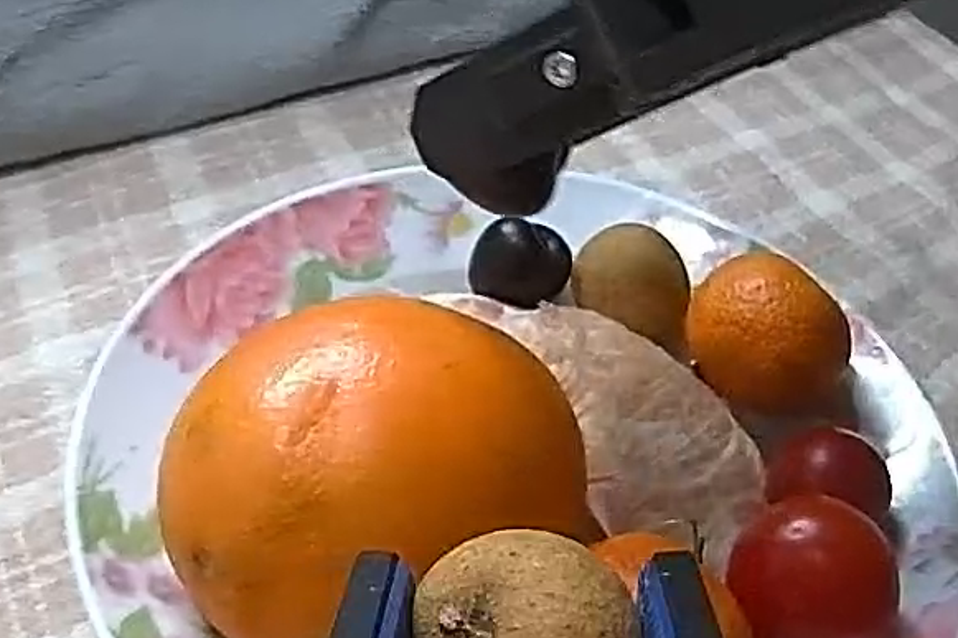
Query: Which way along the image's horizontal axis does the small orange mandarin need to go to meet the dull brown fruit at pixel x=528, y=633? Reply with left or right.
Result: left
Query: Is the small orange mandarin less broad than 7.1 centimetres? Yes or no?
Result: yes
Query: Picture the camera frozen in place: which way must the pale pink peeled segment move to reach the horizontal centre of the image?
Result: left
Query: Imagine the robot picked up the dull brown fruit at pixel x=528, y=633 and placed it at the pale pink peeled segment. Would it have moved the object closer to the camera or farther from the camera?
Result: farther
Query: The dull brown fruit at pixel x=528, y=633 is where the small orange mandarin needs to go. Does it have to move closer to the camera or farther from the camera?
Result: closer
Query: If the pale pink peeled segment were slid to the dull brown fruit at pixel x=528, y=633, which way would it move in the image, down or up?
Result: down
